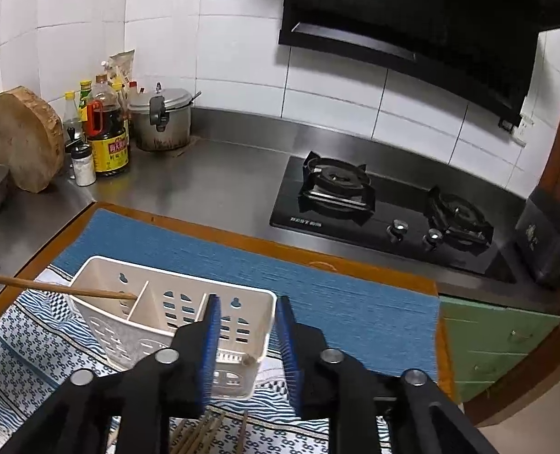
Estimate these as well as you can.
(1) Is the distance from the camera to the point at x=61, y=365 greater than the distance to the point at x=330, y=179?
Solution: Nope
(2) Is the distance from the camera to the point at x=389, y=321 greater than the distance to the point at x=253, y=216?
Solution: Nope
(3) Is the distance from the camera to the point at x=39, y=298 greater than the distance to the point at x=451, y=72?
Solution: Nope
(4) Guess how far the point at x=152, y=200 is from the lens. [m]
Solution: Approx. 0.625 m
(5) How far is the point at x=61, y=365 to the point at x=253, y=216? [m]
Solution: Approx. 0.493 m
(6) Calculate the distance from the point at x=451, y=72 to the point at x=389, y=321. [m]
Solution: Approx. 0.811 m
(7) The point at x=152, y=200 to the point at x=330, y=179, how far? [m]
Solution: Approx. 0.463 m
